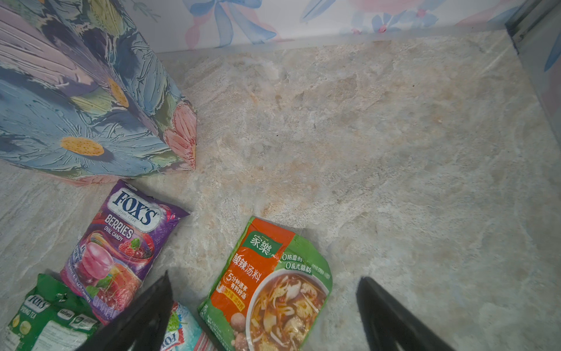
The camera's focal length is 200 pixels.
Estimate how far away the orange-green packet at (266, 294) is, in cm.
22.9
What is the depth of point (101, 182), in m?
0.325
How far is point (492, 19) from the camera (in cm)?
33.9
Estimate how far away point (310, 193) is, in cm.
28.0
